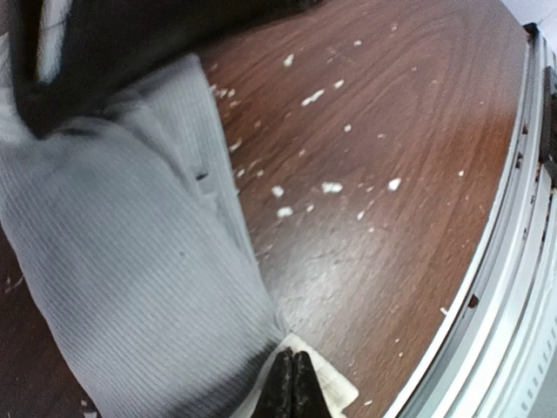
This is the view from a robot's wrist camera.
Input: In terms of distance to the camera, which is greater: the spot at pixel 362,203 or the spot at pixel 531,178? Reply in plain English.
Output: Of the spot at pixel 362,203 and the spot at pixel 531,178, the one farther from the camera is the spot at pixel 531,178.
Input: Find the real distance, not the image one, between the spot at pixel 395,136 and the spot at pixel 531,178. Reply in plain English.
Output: distance from the spot at pixel 395,136 to the spot at pixel 531,178 is roughly 15.1 centimeters
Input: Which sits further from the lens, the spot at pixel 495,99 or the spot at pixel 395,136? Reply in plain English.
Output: Depth comparison of the spot at pixel 395,136 and the spot at pixel 495,99: the farther is the spot at pixel 495,99.
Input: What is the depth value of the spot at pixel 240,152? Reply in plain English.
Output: Along the camera's viewing axis, the spot at pixel 240,152 is 10.7 centimeters out.
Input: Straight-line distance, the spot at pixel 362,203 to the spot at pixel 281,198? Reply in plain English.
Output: The spot at pixel 362,203 and the spot at pixel 281,198 are 3.6 centimeters apart.
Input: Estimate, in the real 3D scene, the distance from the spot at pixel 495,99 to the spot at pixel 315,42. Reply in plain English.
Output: The straight-line distance between the spot at pixel 495,99 and the spot at pixel 315,42 is 15.8 centimeters.
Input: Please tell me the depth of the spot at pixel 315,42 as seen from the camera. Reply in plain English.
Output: The distance between the lens and the spot at pixel 315,42 is 12.7 centimeters.
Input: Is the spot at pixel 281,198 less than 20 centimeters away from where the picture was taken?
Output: Yes
